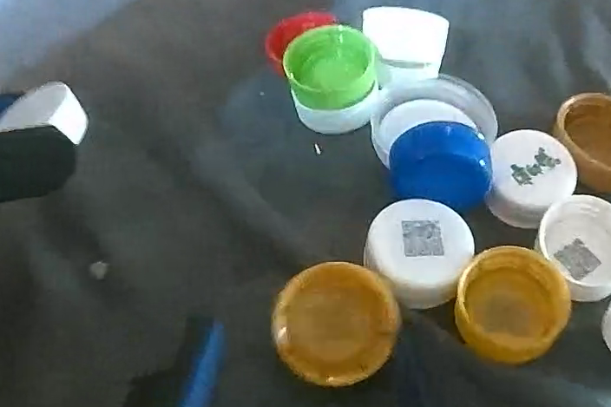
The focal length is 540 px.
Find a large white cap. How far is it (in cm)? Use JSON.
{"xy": [421, 246], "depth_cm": 13.6}
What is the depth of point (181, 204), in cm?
16.7
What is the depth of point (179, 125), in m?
0.190
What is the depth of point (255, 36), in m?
0.216
